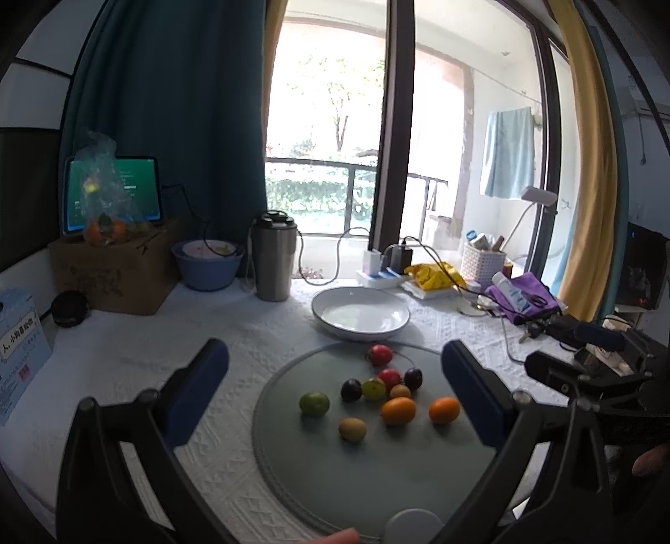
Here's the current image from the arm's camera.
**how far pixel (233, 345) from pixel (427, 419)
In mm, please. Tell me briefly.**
Around 283 millimeters, point to point.

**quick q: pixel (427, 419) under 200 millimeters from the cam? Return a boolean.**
false

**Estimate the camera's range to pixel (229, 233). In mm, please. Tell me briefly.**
Somewhere near 572 millimeters.

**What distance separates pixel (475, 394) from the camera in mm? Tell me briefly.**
Somewhere near 77 millimeters.

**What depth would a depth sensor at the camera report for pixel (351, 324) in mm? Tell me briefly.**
Somewhere near 440 millimeters.

